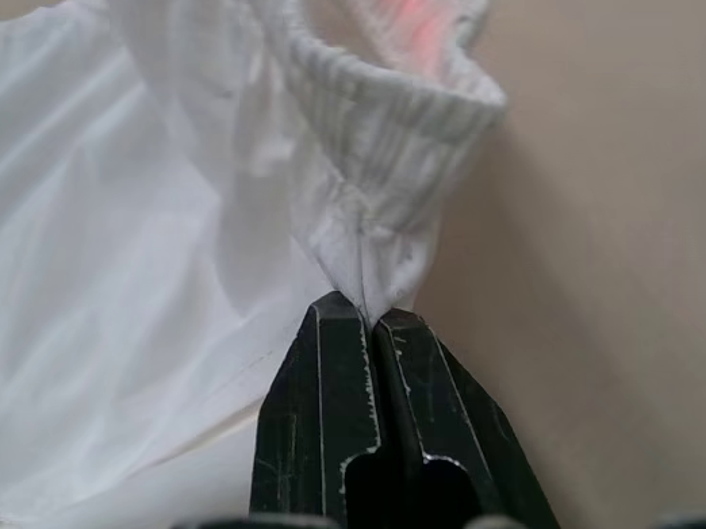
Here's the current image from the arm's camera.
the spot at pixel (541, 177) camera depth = 5.2 inches
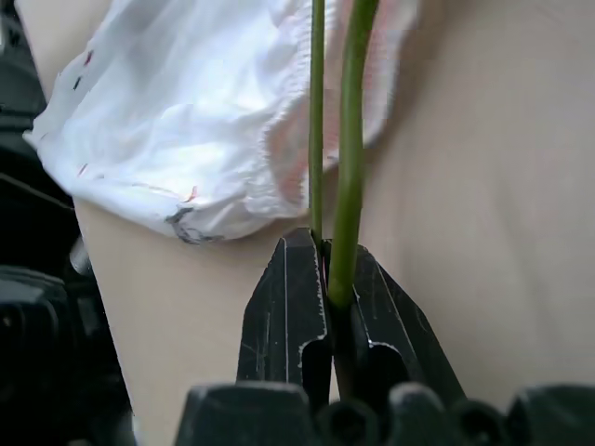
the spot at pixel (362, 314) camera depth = 2.5 inches
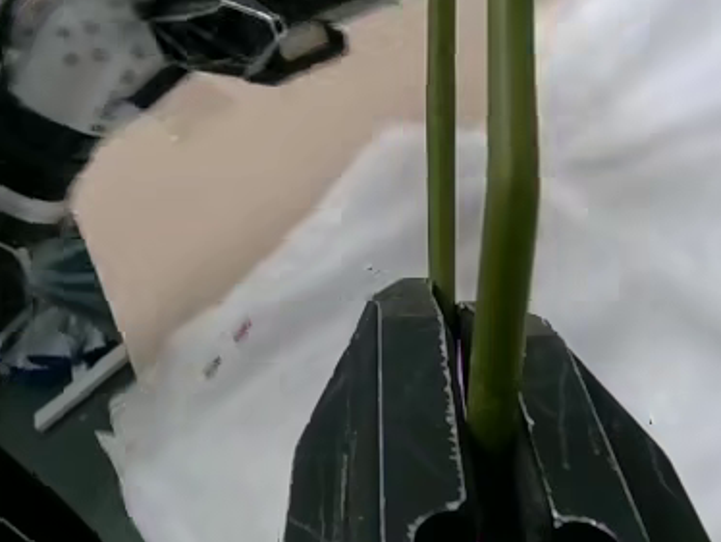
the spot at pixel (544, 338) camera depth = 3.0 inches
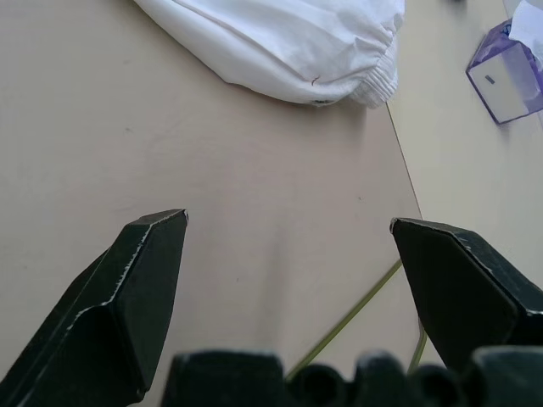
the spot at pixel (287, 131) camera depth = 8.9 inches
